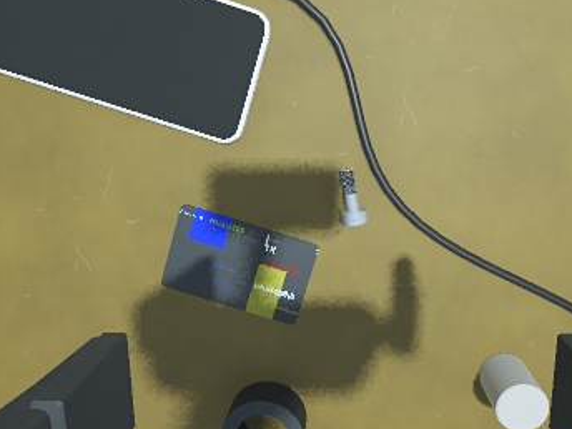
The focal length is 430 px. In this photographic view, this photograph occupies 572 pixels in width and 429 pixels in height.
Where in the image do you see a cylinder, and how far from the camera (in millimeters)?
(512, 393), 233 millimeters

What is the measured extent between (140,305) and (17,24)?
0.174 m

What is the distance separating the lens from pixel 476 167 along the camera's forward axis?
238 mm

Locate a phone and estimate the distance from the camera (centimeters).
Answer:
[118,37], 24.2 centimeters

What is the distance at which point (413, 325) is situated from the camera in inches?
10.47

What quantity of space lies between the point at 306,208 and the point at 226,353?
106mm

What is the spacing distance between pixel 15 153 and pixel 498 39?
11.25 inches

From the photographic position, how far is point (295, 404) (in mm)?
278

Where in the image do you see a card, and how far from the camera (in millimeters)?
(238, 265), 272 millimeters

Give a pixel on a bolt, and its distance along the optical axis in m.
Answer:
(351, 202), 0.242 m

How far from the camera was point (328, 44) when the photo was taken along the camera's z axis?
0.234 m

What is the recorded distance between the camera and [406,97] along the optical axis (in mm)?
234

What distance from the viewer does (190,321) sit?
0.286m

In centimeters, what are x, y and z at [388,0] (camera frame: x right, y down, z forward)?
(5.6, -11.7, 22.4)

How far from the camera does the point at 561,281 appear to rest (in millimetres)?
247

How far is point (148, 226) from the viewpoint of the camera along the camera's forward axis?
0.901ft

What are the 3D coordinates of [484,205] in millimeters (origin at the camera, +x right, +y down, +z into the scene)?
(117, -5, 242)
